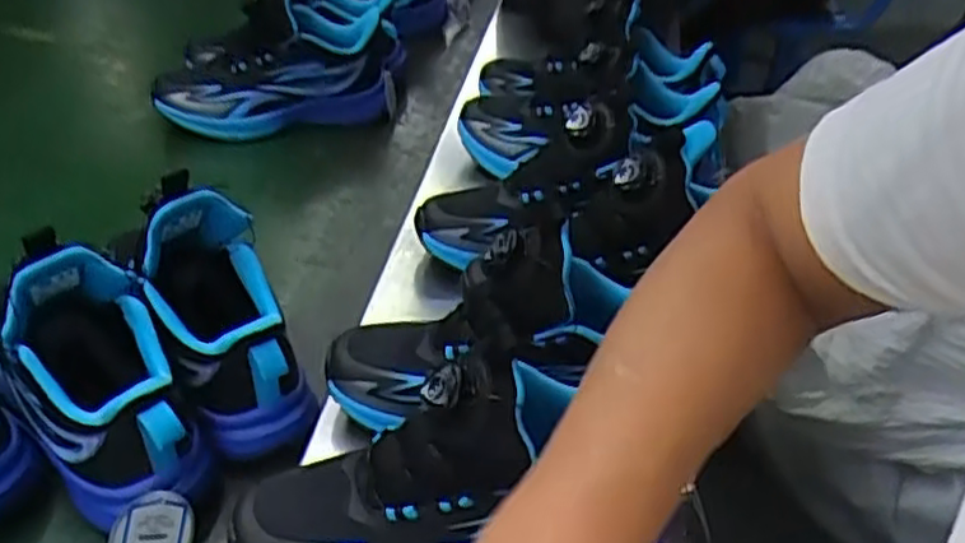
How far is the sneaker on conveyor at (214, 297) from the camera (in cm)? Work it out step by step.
Edges: (165, 175), (276, 451)
Physical size ≈ 18.1 cm
Size in pixels = sqrt((276 - 165)^2 + (451 - 175)^2) = 297 px
Focal length ≈ 870 px
Depth = focal length * physical size / size in pixels = 870 * 18.1 / 297 = 53.0 cm
